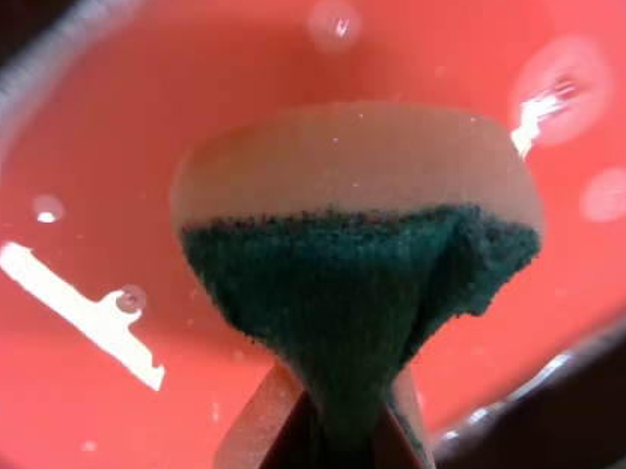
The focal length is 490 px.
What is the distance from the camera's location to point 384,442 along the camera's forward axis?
69 mm

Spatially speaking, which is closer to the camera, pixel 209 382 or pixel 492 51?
pixel 492 51

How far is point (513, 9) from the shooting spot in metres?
0.124

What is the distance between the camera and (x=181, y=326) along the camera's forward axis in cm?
15.1

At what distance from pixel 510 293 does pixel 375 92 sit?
7.7 centimetres

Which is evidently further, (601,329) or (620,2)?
(601,329)

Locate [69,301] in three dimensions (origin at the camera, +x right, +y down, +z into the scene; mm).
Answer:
(-71, 20, 146)

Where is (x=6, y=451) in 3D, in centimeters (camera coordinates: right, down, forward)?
(-9.9, 7.1, 16.2)

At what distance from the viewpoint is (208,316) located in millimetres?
150

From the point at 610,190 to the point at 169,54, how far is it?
5.11 inches

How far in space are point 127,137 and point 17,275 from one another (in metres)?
0.052

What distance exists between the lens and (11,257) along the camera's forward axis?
0.140m

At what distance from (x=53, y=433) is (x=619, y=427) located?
17.7cm

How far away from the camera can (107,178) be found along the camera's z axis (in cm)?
13.4

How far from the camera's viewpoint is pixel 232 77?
12.7 cm

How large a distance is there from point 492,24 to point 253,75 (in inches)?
2.50

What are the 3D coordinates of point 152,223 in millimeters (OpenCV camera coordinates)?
(-45, -3, 139)

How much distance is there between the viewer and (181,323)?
0.151m

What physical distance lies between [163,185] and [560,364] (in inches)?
5.52

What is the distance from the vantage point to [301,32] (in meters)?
0.124

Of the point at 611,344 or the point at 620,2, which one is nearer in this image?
the point at 620,2
